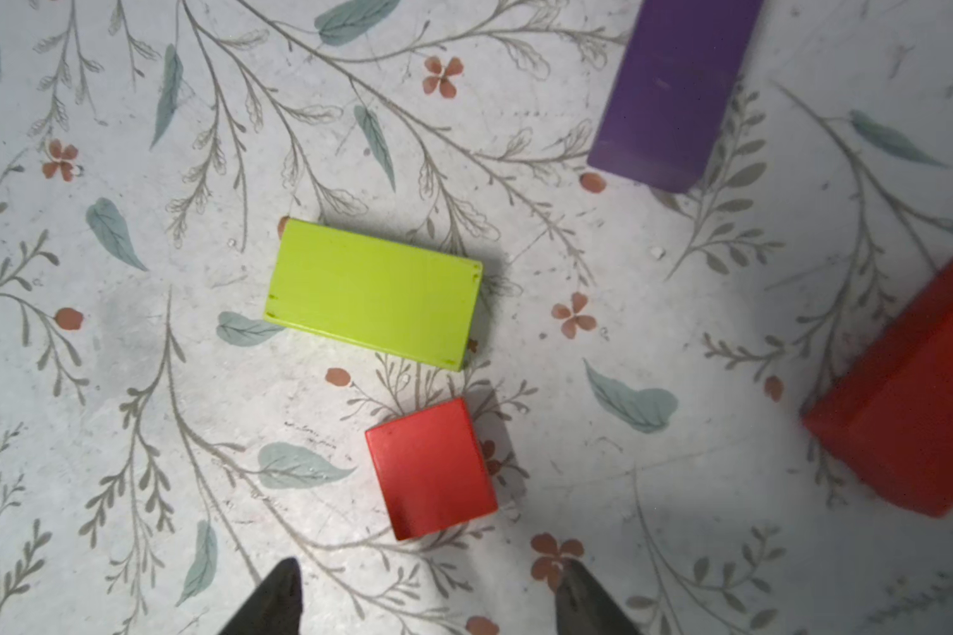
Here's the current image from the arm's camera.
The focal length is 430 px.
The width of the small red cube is 2.9 cm.
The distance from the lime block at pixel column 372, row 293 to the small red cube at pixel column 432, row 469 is 4.8 cm.
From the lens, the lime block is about 12.1 cm away.
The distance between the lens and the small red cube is 11.6 cm.
